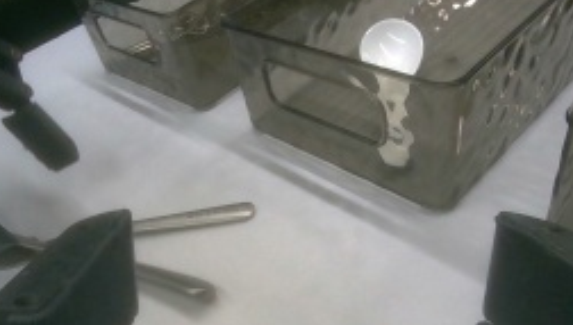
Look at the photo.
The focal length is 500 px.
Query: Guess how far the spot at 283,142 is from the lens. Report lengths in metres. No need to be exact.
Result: That's 0.32 metres.
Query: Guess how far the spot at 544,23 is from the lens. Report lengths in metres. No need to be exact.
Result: That's 0.25 metres.
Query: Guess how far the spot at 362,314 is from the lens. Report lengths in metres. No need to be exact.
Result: That's 0.22 metres.
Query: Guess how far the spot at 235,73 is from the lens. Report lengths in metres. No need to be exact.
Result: That's 0.38 metres.
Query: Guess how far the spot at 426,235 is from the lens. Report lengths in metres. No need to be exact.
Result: That's 0.25 metres.
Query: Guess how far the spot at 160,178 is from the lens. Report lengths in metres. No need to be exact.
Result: That's 0.32 metres.
